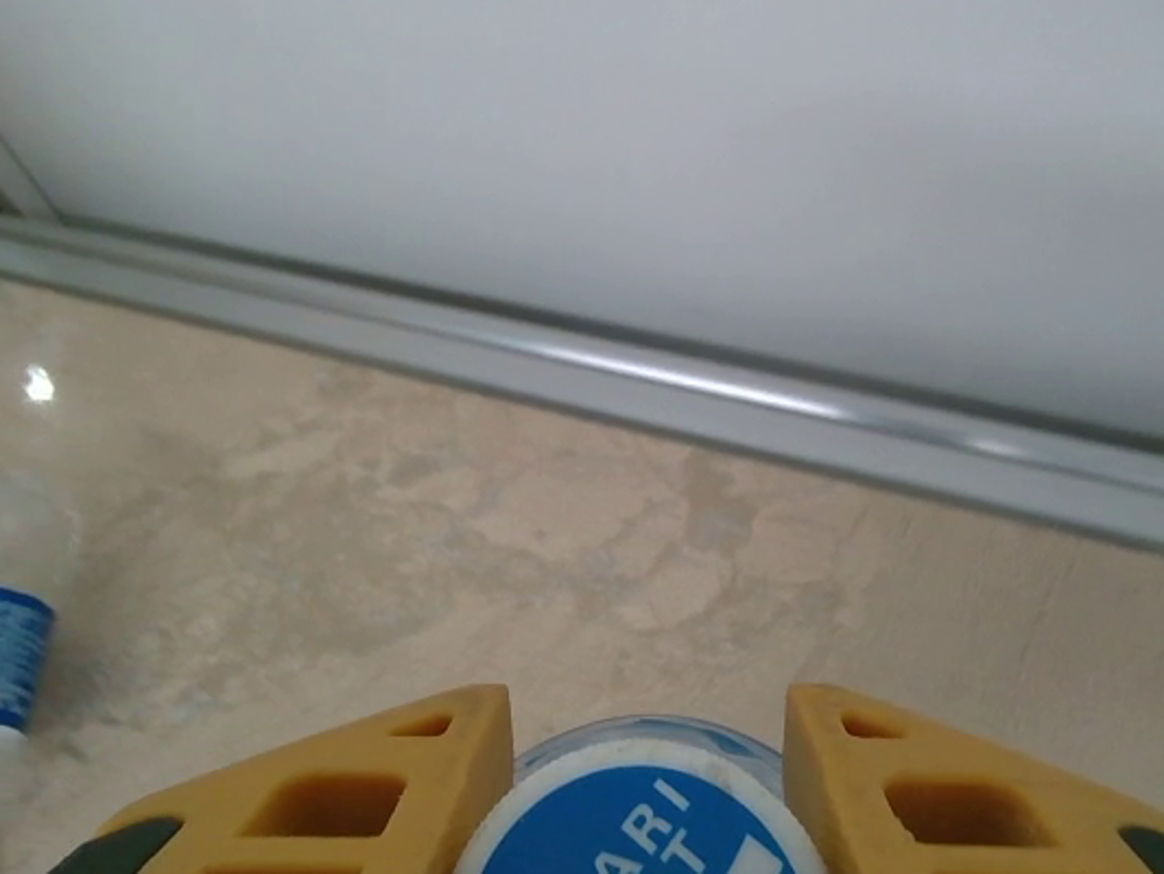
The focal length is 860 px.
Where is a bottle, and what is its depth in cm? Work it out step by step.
Location: (640, 829)
Edges: (477, 830), (804, 830)
Size in the image = 804 − 477 = 327 px
Actual size ≈ 2.4 cm
Distance from the camera = focal length × actual size / size in the image = 860 × 2.4 / 327 = 6.3 cm
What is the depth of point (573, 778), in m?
0.066
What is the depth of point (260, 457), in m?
0.362
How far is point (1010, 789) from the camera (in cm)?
6.7
